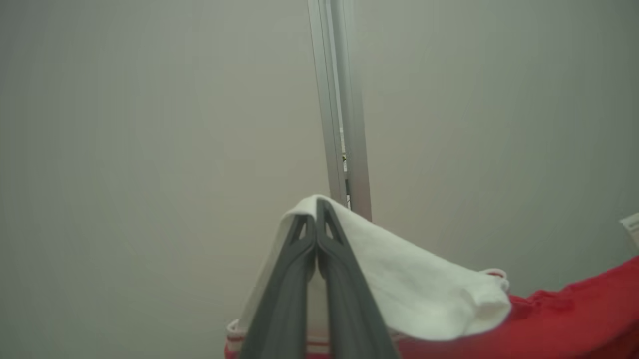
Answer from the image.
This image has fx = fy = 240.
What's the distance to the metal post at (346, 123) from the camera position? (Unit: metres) approximately 0.427 metres
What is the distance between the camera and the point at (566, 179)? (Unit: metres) approximately 0.569 metres
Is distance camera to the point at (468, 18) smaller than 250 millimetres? nope
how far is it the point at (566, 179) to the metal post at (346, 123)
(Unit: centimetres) approximately 58.2 centimetres
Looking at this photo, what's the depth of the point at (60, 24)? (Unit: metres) approximately 0.303 metres
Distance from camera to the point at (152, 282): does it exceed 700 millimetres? nope
